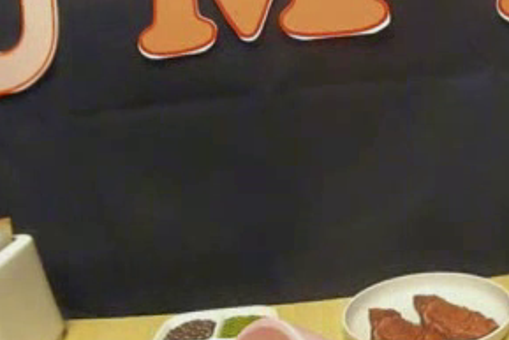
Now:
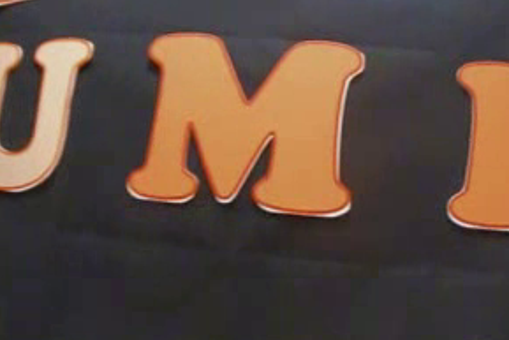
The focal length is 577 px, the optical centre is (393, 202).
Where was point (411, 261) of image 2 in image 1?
[468, 69]
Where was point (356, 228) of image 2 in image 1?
[401, 41]
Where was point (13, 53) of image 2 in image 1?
out of view
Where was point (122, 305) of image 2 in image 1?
[167, 180]
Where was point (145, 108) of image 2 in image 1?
out of view
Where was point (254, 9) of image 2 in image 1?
out of view
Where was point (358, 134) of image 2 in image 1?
out of view
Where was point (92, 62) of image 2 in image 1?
out of view
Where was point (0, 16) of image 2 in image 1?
out of view
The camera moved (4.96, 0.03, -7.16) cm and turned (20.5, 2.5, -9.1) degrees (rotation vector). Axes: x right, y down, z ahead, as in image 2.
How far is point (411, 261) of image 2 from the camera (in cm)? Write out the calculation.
Match in image 1: (468, 69)
Lens distortion: too large to triangulate
Depth by eye ≈ 85.8 cm
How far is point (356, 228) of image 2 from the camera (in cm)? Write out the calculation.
Match in image 1: (401, 41)
Lens distortion: too large to triangulate
Depth by eye ≈ 85.4 cm
